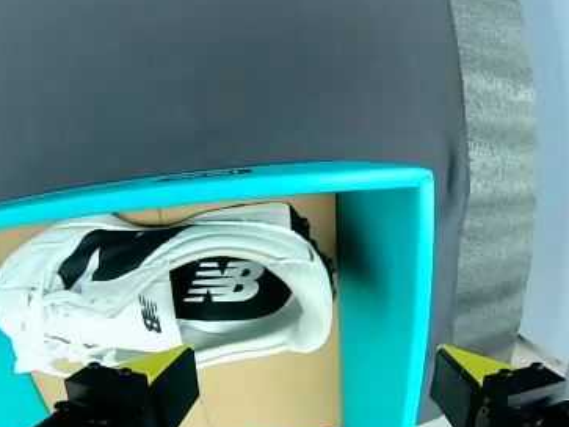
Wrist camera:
(1) Give me the depth of the point at (162, 253). Reply in plain English.
Solution: Estimated at 17.7 centimeters.
(2) Compute the depth of the point at (210, 47) in camera coordinates. Reply in plain English.
Solution: Estimated at 24.5 centimeters.
(3) Checking: how far is the point at (168, 109) from my camera right now? Reply in plain English.
Solution: 24.9 centimeters.
(4) For this image, is the point at (253, 206) less than 40 centimeters away from the camera? Yes or no?
Solution: Yes.
(5) which is nearer, the point at (144, 121) or the point at (209, 236)
Reply in plain English.
Solution: The point at (209, 236) is the nearer one.
(6) In this image, is the point at (409, 178) over 6.8 centimeters away from the camera? Yes or no?
Solution: Yes.
(7) distance from the point at (210, 47) to the point at (409, 178)? Reply in plain English.
Solution: Close to 20.0 centimeters.
(8) Compute the norm of the vector from the point at (162, 253) to the point at (253, 206). Reply in plain English.
Solution: Straight line: 9.1 centimeters.
